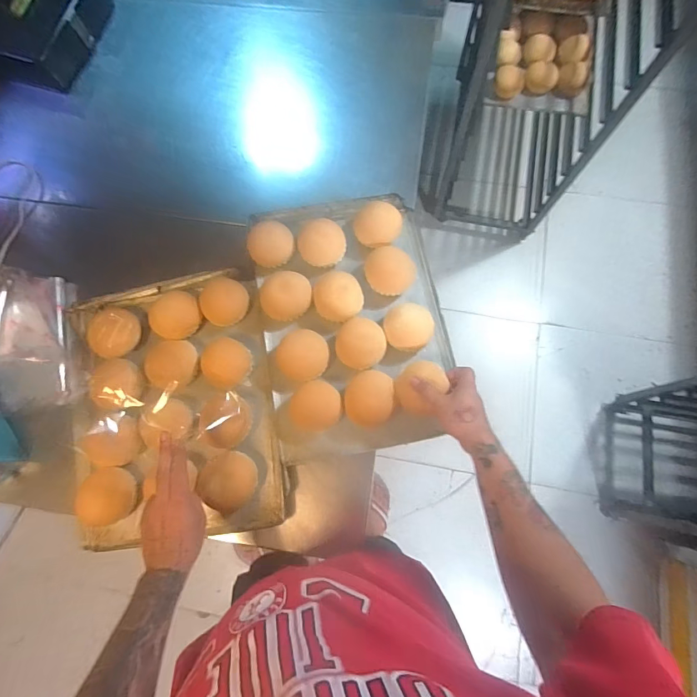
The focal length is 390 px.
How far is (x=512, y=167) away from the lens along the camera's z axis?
5.582 ft

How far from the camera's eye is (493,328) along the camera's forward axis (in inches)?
61.57

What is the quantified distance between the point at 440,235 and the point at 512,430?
0.82m

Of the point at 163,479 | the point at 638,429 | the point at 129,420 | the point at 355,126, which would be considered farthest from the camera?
the point at 638,429

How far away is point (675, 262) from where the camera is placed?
5.747ft

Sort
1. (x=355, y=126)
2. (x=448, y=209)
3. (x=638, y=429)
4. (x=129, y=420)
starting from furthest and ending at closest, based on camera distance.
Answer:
(x=448, y=209)
(x=638, y=429)
(x=355, y=126)
(x=129, y=420)

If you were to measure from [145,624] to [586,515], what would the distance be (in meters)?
1.35

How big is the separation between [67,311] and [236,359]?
379mm

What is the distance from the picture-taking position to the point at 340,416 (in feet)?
2.20

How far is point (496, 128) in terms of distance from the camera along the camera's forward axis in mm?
1747

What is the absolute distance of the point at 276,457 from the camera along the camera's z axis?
67.6cm

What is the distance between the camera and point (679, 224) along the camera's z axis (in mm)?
1825

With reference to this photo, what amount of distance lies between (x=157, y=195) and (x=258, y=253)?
31.0cm

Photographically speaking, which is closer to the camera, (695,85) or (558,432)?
(558,432)

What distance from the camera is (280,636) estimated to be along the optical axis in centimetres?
33.5

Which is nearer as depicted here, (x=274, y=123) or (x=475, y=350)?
(x=274, y=123)

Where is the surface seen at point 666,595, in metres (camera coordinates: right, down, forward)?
(0.985, 0.766, 1.203)

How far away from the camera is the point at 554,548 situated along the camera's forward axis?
41.8 cm

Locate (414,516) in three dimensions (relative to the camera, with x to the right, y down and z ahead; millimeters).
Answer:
(229, 584, 1347)

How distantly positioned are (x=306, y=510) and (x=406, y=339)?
0.35 m

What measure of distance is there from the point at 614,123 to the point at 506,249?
0.59 m

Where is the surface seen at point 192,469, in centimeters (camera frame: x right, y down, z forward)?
(-26.6, 20.6, 66.0)

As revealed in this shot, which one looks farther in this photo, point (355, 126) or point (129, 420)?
point (355, 126)
